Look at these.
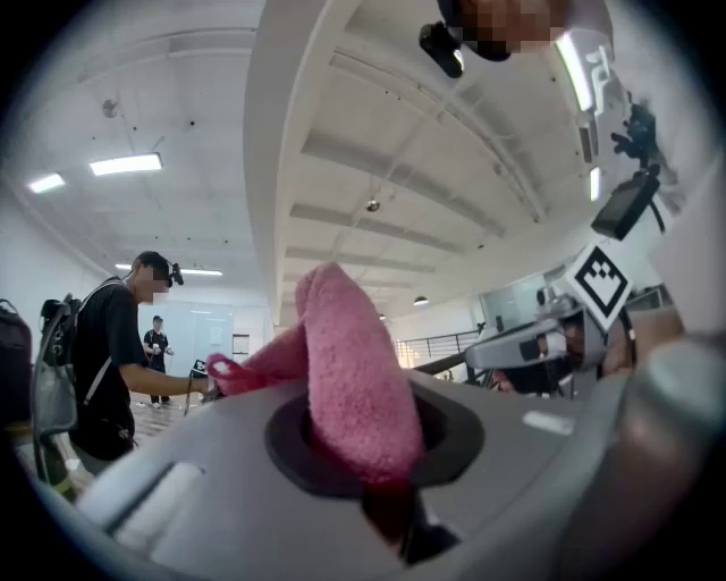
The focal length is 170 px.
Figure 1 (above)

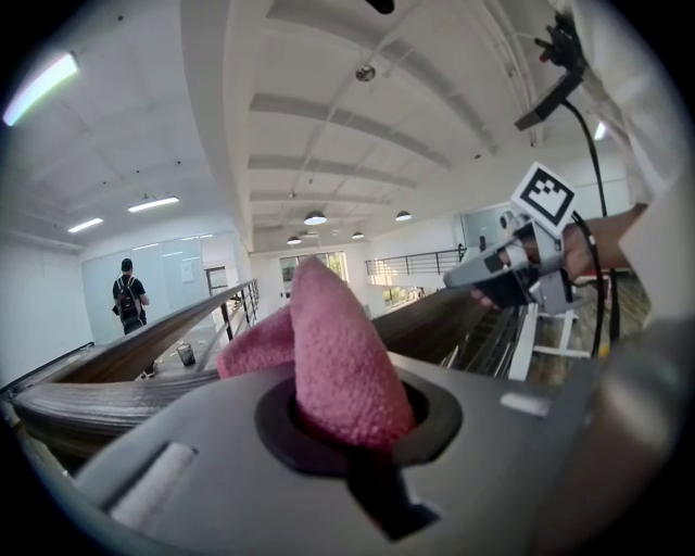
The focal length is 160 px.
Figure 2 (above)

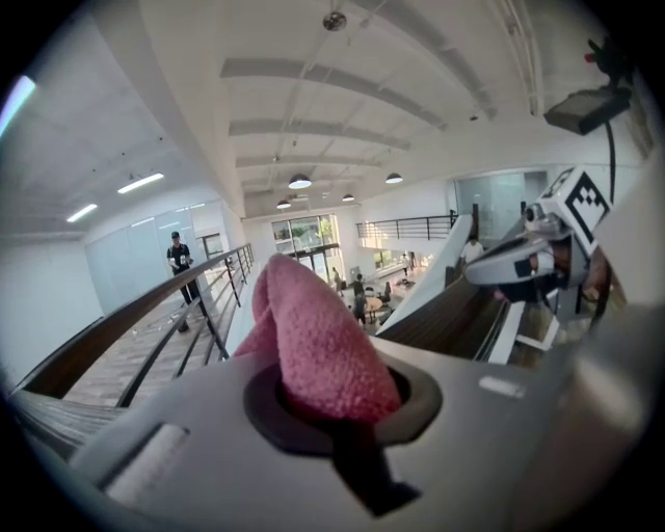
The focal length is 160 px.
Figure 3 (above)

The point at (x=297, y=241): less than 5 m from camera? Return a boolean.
false

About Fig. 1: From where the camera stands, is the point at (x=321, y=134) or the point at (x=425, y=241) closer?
the point at (x=321, y=134)

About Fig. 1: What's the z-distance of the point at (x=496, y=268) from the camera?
approximately 4.49 m

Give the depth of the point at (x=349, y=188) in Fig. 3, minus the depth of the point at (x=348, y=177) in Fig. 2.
3.51 m

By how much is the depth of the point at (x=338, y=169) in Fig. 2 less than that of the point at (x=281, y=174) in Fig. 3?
1.35 m

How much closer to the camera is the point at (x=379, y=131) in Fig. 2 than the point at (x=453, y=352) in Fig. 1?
3.00 m

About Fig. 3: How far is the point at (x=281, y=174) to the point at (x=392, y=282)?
approximately 7.43 m

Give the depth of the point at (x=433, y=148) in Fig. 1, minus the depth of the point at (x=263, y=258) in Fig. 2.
-4.62 m

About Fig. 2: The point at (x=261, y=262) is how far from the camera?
approximately 6.53 m

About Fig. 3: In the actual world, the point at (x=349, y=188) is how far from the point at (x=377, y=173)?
approximately 1.88 m

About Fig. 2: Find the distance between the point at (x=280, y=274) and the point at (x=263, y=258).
approximately 1.01 m

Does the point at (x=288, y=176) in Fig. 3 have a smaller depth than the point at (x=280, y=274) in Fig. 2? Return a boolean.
true

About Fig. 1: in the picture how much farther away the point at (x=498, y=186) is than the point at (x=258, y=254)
approximately 1.00 m

